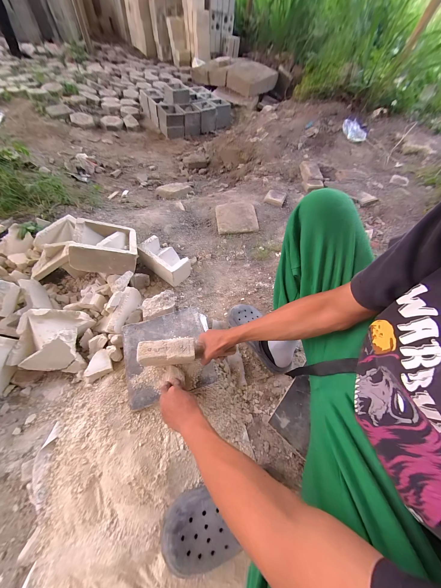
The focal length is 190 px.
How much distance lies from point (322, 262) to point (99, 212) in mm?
1043

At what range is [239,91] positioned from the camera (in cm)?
200.6

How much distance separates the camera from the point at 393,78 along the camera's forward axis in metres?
1.613

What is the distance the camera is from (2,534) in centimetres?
41.8

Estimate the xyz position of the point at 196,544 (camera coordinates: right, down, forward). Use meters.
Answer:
(-0.044, 0.465, 0.352)

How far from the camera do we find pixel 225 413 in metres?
0.534

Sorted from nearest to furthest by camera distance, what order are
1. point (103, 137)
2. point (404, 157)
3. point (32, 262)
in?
point (32, 262)
point (404, 157)
point (103, 137)

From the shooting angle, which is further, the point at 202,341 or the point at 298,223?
the point at 202,341

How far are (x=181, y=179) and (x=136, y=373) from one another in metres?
1.564

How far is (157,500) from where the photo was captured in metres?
0.410

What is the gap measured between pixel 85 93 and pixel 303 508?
3.022 meters

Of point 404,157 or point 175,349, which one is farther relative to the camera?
point 404,157

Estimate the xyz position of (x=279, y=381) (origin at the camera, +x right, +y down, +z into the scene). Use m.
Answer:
(0.189, 0.281, 0.609)

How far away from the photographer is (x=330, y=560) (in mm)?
145

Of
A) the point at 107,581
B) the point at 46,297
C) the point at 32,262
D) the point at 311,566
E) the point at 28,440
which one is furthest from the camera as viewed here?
the point at 32,262

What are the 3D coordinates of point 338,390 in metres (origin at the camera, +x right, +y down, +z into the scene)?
(0.212, 0.174, 0.342)

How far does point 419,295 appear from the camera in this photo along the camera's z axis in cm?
21.4

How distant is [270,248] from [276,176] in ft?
2.356

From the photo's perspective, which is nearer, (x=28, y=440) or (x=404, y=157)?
(x=28, y=440)

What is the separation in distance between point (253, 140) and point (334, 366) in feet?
5.278

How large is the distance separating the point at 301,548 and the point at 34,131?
99.07 inches

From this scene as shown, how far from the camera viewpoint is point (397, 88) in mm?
1638

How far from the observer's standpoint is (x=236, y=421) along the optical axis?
0.537 m
